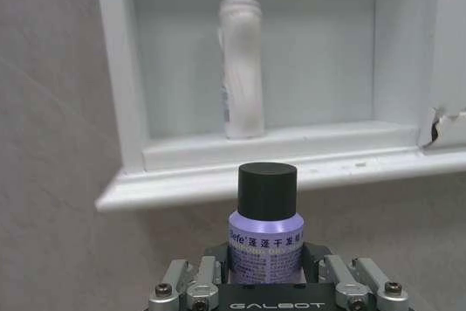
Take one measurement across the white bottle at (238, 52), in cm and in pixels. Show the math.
True span ≈ 3.3 cm
Edges: (222, 53), (260, 52)
Span in the image = √((260 − 222)² + (53 − 52)²) = 38 px
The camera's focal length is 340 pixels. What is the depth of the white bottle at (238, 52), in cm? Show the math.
Depth = focal length × true span / span in the image = 340 × 3.3 / 38 = 29.5 cm
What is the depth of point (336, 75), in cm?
39.7
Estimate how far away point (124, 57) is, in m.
0.263
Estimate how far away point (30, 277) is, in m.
0.388
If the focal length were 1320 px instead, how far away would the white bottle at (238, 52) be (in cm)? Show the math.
Depth = focal length × true span / span in the image = 1320 × 3.3 / 38 = 114.6 cm
